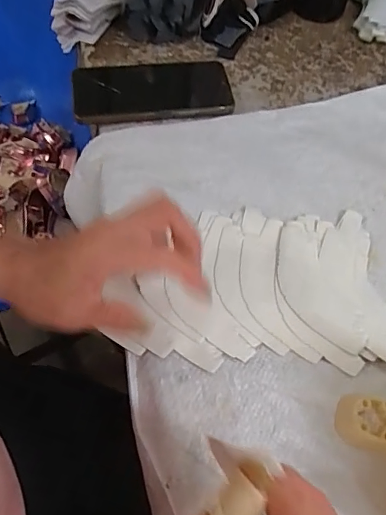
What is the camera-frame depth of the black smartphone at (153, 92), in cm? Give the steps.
Edges: (72, 97), (230, 86)
Real size parallel to the image plane ≈ 16.5 cm
Size in pixels = √((230 − 72)² + (97 − 86)²) = 158 px
Focal length ≈ 450 px
Distance = focal length × real size / size in pixels = 450 × 16.5 / 158 = 47.0 cm
